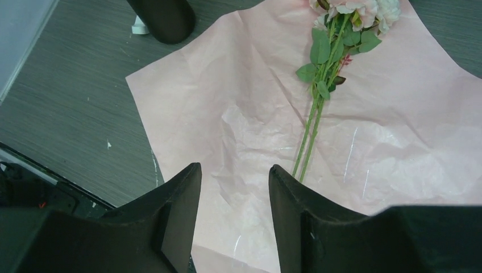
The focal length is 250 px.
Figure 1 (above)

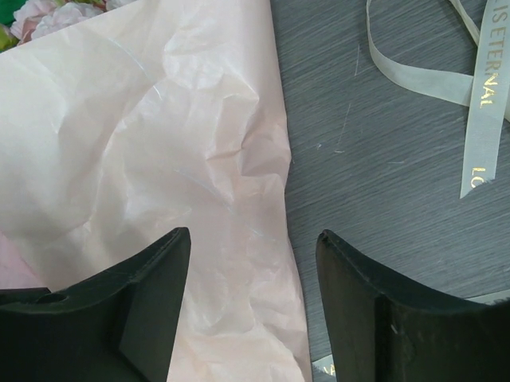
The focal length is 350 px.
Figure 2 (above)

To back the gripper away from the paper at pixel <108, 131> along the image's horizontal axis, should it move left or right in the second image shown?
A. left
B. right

B

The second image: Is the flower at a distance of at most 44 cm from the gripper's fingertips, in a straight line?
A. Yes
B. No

A

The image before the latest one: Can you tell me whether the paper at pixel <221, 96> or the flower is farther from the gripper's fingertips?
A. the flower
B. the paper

A

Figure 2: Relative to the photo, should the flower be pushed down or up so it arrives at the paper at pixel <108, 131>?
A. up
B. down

B

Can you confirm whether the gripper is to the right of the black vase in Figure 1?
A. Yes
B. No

A

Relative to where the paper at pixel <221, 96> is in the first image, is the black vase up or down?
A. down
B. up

B

